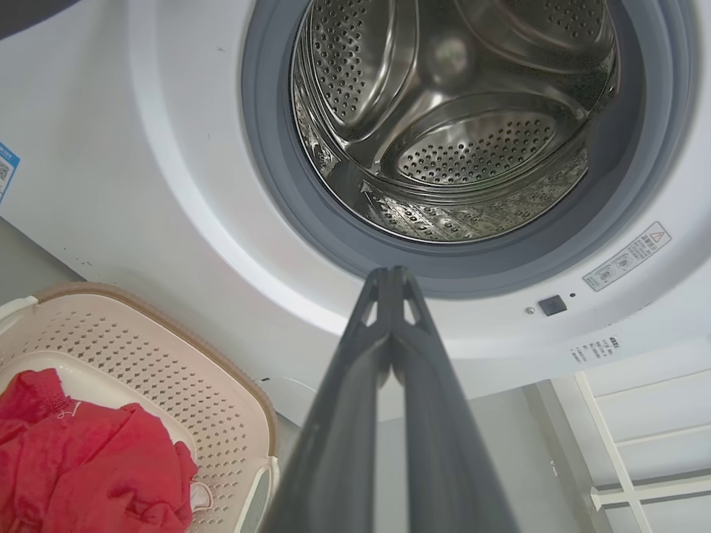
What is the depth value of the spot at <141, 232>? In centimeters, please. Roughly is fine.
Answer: Looks like 40 centimeters.
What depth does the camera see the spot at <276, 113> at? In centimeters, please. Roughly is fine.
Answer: The camera is 31 centimeters from the spot at <276, 113>.
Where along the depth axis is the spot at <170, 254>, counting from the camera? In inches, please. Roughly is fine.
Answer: Roughly 16 inches.
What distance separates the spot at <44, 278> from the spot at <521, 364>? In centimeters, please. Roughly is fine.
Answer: It's about 58 centimeters.
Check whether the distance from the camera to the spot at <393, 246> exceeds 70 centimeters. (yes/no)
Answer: no
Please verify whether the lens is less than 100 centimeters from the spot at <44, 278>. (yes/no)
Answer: yes
